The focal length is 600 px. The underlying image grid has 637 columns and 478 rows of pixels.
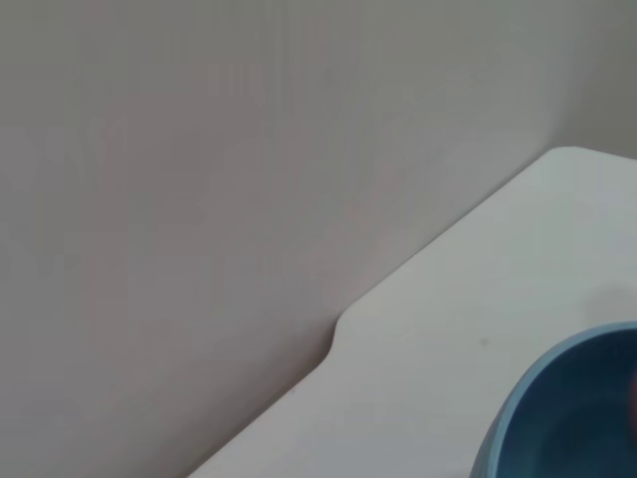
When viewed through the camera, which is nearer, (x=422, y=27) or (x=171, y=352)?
(x=171, y=352)

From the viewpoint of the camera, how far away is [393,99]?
1.380 ft

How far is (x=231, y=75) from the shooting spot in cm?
30.8

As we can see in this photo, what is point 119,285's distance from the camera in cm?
30.3

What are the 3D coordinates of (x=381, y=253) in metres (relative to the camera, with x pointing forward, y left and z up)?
(0.481, -0.056, -0.009)

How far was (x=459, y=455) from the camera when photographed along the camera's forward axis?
35.0 cm

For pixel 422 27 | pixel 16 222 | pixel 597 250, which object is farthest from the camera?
pixel 597 250

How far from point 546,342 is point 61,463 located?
12.35 inches

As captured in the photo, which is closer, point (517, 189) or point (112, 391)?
point (112, 391)

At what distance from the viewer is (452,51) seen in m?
0.454

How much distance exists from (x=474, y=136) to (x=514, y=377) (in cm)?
22.4

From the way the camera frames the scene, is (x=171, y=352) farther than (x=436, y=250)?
No

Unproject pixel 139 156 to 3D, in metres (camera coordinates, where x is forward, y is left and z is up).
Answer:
(0.285, 0.080, 0.040)

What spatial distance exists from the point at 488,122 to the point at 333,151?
0.691ft

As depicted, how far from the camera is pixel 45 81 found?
0.792 feet

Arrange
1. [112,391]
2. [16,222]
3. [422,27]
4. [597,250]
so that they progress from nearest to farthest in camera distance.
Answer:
1. [16,222]
2. [112,391]
3. [422,27]
4. [597,250]

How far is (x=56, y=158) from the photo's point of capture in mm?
256

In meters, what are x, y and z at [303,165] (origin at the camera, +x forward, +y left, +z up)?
(0.374, 0.005, 0.047)

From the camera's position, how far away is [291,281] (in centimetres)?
40.5

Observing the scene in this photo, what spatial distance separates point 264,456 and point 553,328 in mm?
223

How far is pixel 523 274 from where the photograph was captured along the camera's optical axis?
48.8cm

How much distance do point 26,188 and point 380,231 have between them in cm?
27.8

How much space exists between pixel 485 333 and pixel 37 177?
0.312 meters
